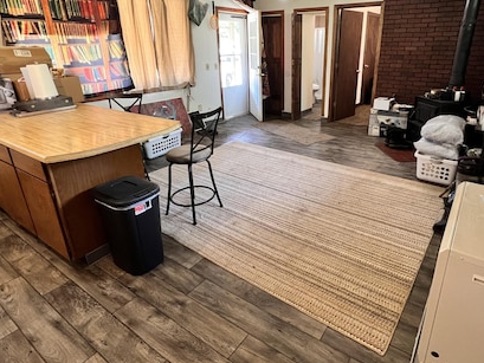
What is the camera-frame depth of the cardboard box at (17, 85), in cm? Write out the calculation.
Edges: (9, 73), (28, 100)
Actual size across the line of sight ≈ 31.9 cm
Size in the image = sqrt((28 - 9)^2 + (100 - 73)^2) = 33 px
Focal length ≈ 290 px
Depth = focal length * actual size / size in the image = 290 * 31.9 / 33 = 280.3 cm
